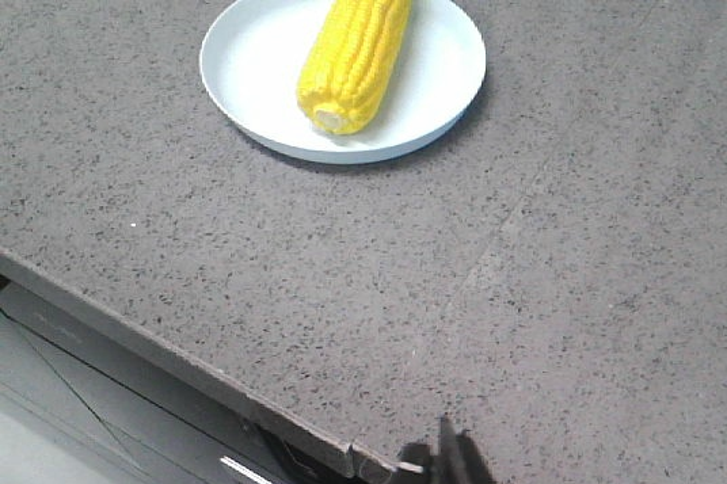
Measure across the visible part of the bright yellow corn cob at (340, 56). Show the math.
Actual size ~ 4.8 cm
Opposite edges: (313, 47), (391, 73)
Size in pixels = sqrt((391 - 313)**2 + (73 - 47)**2) = 82 px
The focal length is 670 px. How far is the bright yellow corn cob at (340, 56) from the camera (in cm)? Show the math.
Distance = focal length * actual size / size in pixels = 670 * 4.8 / 82 = 39.2 cm
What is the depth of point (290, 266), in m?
0.367
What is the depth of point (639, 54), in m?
0.487
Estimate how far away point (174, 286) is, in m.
0.356
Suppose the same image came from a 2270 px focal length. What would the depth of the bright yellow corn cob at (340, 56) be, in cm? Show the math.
Distance = focal length * actual size / size in pixels = 2270 * 4.8 / 82 = 132.9 cm
